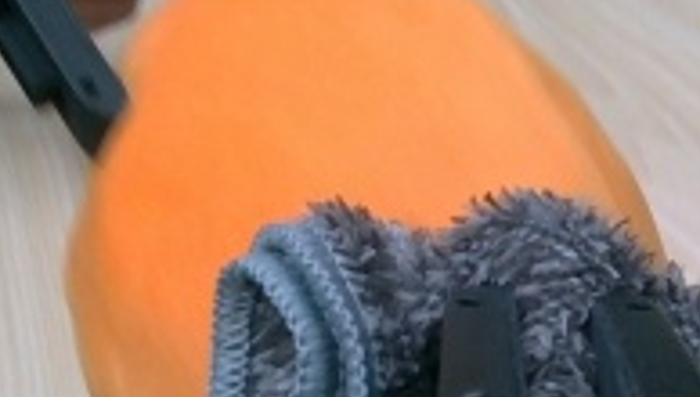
Give me the range from the camera to the spot at pixel (532,286). Answer in a sentence.
The distance from the camera to the spot at pixel (532,286) is 4 inches.
depth of the spot at pixel (55,225)
Answer in a sentence.
From where the picture was taken, the spot at pixel (55,225) is about 12 inches away.
what is distance of the spot at pixel (687,200) to the camera
Answer in a sentence.
The spot at pixel (687,200) appears at a camera distance of 10 inches.
what depth is the spot at pixel (268,59) at
Answer in a sentence.
The spot at pixel (268,59) lies at roughly 6 inches from the camera.
Find the depth of the spot at pixel (196,391). Answer in a sentence.
Seen from the camera, the spot at pixel (196,391) lies at a depth of 5 inches.
Give an estimate of the distance between the spot at pixel (55,225) and the spot at pixel (687,200). Answer in a sentence.
Between the spot at pixel (55,225) and the spot at pixel (687,200), the distance is 9 inches.
The spot at pixel (196,391) is how far from the spot at pixel (568,178)? Answer in a sentence.
The distance separating the spot at pixel (568,178) and the spot at pixel (196,391) is roughly 3 inches.
